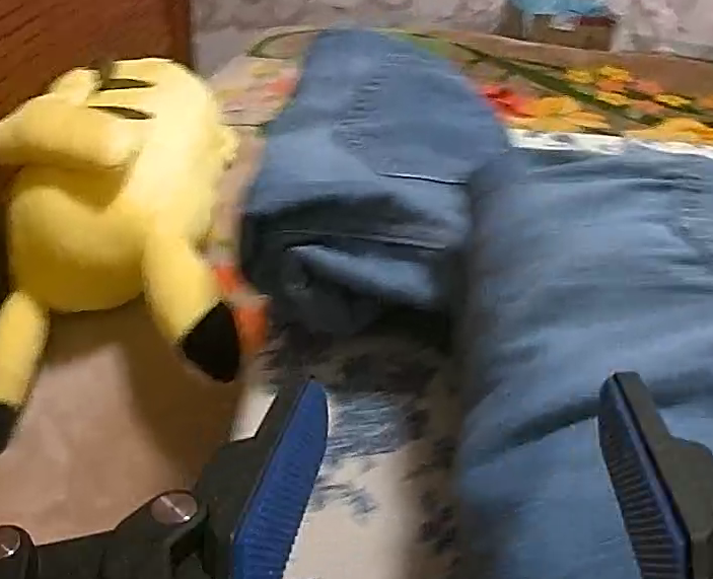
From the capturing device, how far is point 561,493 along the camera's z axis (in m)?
0.160

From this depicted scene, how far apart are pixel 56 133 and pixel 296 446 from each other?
0.517 meters

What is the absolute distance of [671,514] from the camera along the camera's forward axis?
7.3 centimetres

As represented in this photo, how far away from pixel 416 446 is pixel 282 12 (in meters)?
2.032

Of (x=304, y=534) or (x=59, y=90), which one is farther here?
(x=59, y=90)

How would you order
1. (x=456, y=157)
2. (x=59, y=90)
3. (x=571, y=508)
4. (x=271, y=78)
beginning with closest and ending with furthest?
1. (x=571, y=508)
2. (x=456, y=157)
3. (x=59, y=90)
4. (x=271, y=78)

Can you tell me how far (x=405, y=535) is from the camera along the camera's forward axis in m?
0.225

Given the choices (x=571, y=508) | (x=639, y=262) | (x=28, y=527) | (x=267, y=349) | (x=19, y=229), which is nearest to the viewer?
(x=571, y=508)

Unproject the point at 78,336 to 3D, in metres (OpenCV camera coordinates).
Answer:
(-0.284, 0.051, 0.594)

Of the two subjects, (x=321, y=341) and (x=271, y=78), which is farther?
(x=271, y=78)

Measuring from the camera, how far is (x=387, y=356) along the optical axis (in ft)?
0.970

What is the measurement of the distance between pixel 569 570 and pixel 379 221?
17.3 cm

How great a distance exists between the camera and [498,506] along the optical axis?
0.170 m

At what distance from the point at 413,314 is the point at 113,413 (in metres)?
0.369

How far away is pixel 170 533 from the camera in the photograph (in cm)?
7.4

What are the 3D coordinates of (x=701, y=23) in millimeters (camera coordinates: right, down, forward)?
(1186, -929, 1810)

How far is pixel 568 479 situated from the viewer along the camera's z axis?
16.2 centimetres

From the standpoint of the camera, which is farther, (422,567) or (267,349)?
(267,349)

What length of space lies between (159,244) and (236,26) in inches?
69.90

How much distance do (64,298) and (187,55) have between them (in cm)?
82.2

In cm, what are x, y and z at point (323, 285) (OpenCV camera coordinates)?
(-1.4, -0.2, 26.8)

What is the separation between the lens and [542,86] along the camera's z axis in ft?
3.941

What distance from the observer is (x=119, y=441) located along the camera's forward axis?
0.514 metres
